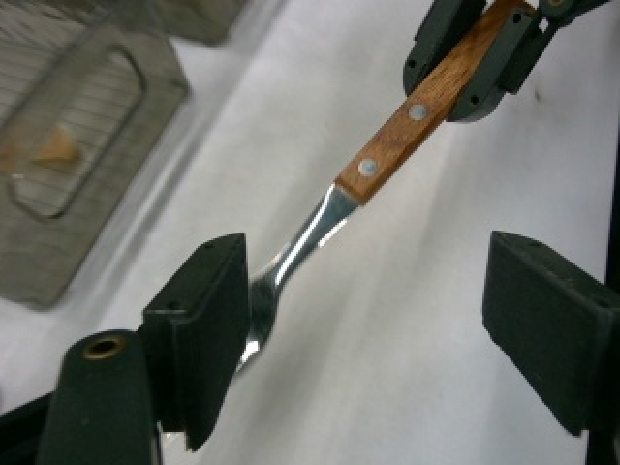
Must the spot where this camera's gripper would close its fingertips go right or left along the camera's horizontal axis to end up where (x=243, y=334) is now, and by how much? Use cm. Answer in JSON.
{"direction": "left", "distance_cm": 3.1}

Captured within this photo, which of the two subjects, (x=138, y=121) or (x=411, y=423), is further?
(x=138, y=121)

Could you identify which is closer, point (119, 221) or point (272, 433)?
point (272, 433)

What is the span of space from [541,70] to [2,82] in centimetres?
33.3

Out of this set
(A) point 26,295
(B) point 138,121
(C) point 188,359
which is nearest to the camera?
(C) point 188,359

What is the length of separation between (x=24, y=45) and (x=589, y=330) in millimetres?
351

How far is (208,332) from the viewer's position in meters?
0.07

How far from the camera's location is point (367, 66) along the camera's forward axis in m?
0.26

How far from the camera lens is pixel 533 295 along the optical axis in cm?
8.0

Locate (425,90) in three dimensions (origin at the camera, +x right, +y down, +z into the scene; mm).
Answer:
(40, -49, 143)

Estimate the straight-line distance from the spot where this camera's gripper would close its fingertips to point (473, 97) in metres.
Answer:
0.07

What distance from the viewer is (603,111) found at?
0.23 metres

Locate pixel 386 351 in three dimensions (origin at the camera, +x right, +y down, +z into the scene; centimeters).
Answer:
(3.4, 5.2, 18.3)

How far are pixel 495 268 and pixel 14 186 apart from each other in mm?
172

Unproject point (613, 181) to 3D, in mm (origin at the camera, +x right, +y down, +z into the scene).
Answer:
(159, -27, 209)

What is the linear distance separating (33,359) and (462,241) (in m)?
0.21

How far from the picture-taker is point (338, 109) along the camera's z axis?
0.24 m

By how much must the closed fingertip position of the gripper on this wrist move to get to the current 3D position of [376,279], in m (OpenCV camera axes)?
(0.015, 0.015, 0.085)

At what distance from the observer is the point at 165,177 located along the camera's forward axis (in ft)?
0.77

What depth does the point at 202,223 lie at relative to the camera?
8.64 inches

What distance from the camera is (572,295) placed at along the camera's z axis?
0.07 meters

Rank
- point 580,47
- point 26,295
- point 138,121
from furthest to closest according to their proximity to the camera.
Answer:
1. point 580,47
2. point 138,121
3. point 26,295

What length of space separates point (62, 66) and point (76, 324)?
4.46 inches

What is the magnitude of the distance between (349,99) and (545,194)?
12.0cm

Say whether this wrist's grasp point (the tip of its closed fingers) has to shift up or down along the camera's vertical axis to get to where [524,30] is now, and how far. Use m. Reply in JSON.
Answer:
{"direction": "up", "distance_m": 0.071}

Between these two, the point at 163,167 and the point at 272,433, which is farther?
the point at 163,167

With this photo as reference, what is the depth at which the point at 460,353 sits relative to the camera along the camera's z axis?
0.18 metres
